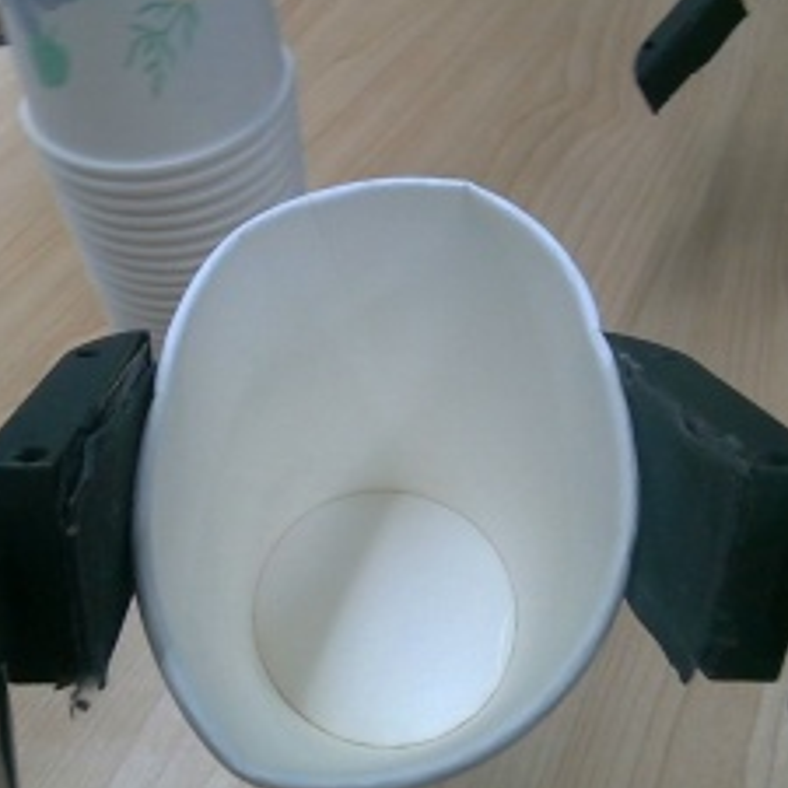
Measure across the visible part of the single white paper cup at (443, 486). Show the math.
Physical size ~ 6.1 cm
Opposite edges: (138, 486), (635, 486)
Apparent size = 635 - 138 = 497 px
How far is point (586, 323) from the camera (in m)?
0.101
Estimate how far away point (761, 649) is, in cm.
8.1
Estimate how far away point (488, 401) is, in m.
0.129
